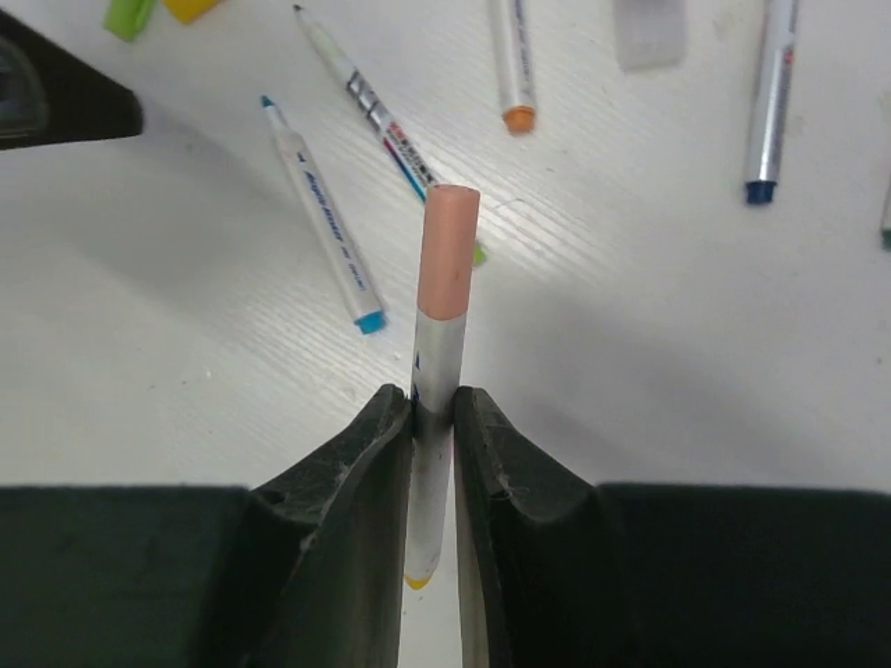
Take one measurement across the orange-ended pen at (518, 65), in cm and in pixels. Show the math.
Actual span ≈ 1.3 cm
Edges: (496, 68), (531, 64)
Span in the image = √((531 - 496)² + (68 - 64)²) = 35 px
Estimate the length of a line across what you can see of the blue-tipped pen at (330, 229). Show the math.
Actual span ≈ 11.0 cm
Edges: (273, 100), (376, 330)
Span in the image = √((376 - 273)² + (330 - 100)²) = 252 px
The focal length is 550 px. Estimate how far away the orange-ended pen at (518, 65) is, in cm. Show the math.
Distance from the camera = focal length · actual span / span in the image = 550 · 1.3 / 35 = 20.4 cm
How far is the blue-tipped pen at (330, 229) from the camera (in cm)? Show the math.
Distance from the camera = focal length · actual span / span in the image = 550 · 11.0 / 252 = 24.0 cm
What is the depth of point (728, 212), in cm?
20.9
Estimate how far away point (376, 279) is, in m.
0.234
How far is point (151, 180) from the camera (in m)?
0.248
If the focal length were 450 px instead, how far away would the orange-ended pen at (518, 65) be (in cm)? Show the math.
Distance from the camera = focal length · actual span / span in the image = 450 · 1.3 / 35 = 16.7 cm
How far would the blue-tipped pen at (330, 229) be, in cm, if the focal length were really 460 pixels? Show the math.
Distance from the camera = focal length · actual span / span in the image = 460 · 11.0 / 252 = 20.1 cm
